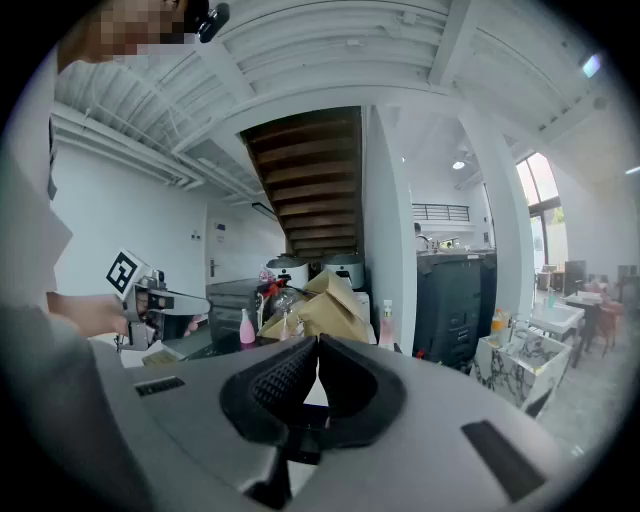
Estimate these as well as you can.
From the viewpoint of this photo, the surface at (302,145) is 1.53 metres away.
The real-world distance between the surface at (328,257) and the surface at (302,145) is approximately 1.40 metres.
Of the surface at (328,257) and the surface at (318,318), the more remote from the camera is the surface at (328,257).
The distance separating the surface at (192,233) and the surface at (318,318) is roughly 2.51 metres.
